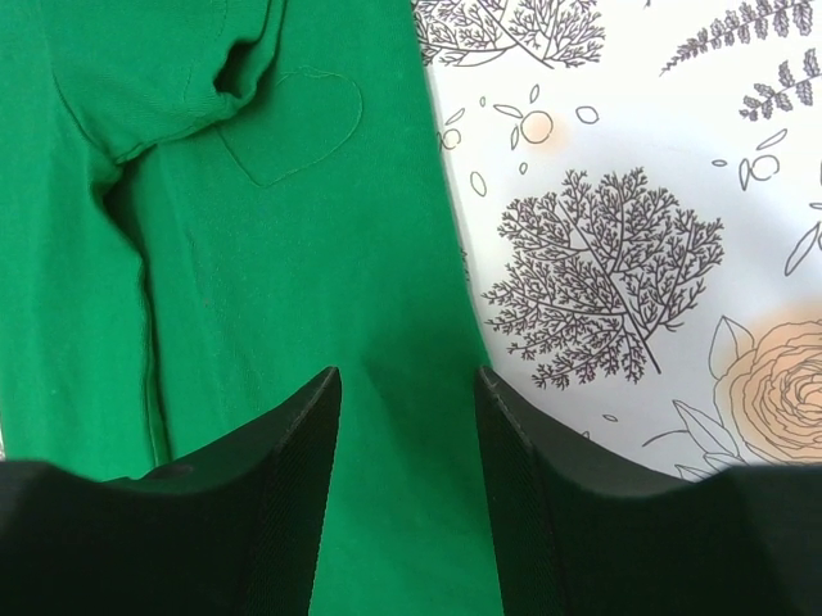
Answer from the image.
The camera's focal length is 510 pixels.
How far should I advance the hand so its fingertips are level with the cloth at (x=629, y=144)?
3.9 cm.
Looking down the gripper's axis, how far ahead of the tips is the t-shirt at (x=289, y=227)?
5.2 cm.
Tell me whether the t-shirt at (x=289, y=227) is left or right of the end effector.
Left.
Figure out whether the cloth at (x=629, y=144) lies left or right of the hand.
Right.
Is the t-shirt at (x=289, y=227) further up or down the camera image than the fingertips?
Up.
